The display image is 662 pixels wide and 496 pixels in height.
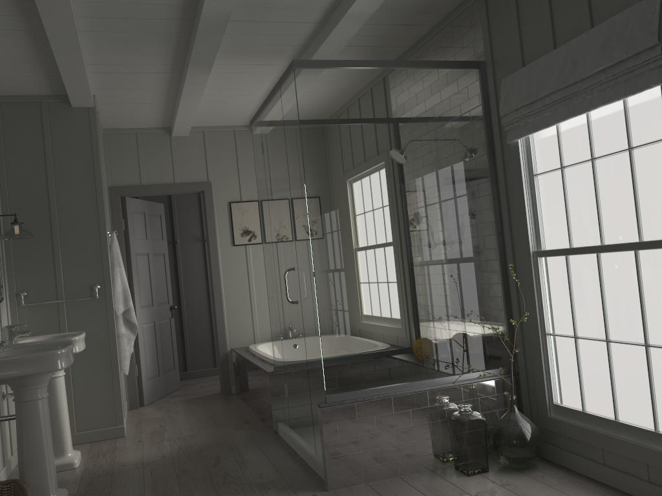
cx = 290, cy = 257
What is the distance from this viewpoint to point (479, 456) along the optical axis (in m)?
3.10

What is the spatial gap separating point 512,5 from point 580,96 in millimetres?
785

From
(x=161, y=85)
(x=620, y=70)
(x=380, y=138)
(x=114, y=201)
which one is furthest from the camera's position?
(x=114, y=201)

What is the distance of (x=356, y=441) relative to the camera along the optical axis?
311 cm

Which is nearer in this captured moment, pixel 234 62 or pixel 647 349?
pixel 647 349

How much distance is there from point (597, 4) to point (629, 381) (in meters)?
1.75

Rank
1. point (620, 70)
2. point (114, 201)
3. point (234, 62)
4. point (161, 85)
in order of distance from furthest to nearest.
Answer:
1. point (114, 201)
2. point (161, 85)
3. point (234, 62)
4. point (620, 70)

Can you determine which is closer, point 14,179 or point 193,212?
point 14,179

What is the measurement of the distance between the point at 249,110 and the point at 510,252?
10.0ft

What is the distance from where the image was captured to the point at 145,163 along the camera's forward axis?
576 cm

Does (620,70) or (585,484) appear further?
(585,484)

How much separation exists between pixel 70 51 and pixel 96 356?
2.32 meters

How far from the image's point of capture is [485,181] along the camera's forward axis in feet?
11.4

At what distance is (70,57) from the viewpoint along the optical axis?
11.9ft

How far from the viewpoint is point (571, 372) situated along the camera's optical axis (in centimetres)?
301

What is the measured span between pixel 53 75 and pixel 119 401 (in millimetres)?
2545

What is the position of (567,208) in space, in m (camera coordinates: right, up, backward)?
(1.44, 0.25, -2.97)

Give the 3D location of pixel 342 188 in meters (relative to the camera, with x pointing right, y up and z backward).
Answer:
(0.29, 0.38, -3.21)

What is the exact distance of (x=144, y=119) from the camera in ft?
17.9

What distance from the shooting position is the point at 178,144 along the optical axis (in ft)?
19.2

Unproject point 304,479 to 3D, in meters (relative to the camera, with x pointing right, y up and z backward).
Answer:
(0.07, -1.28, -3.27)

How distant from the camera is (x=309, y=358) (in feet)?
11.1

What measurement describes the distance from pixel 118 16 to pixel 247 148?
2754 mm
